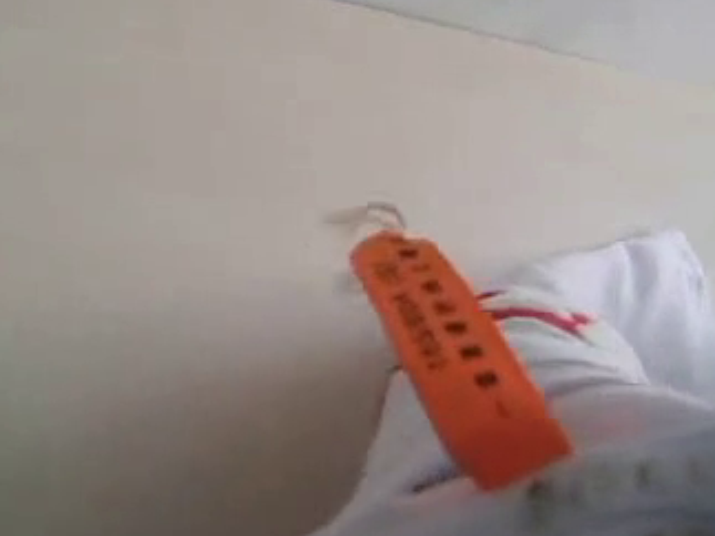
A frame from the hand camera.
### For the surface at (x=707, y=149) and the surface at (x=293, y=176), which is farther from the camera? Return JSON.
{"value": "surface at (x=707, y=149)"}

### Depth of the surface at (x=233, y=410) from the viewer? Report lengths in centimetres. A rough figure will do. Return JSON.
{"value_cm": 38}

### Which is further into the scene, the surface at (x=685, y=21) or the surface at (x=160, y=424)? Return JSON.
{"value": "surface at (x=685, y=21)"}

### Tell me the distance from the viewpoint to the surface at (x=12, y=23). Report lengths in centimetres. A rough figure will do. Return JSON.
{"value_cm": 38}

### Estimate depth: the surface at (x=353, y=129). Report lengths in centimetres. A rough figure will do. Return JSON.
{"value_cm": 51}

### Length of the straight line joining the surface at (x=160, y=424) and the surface at (x=707, y=149)? Report lengths in centimetres. A rough figure will do. Return JSON.
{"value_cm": 64}

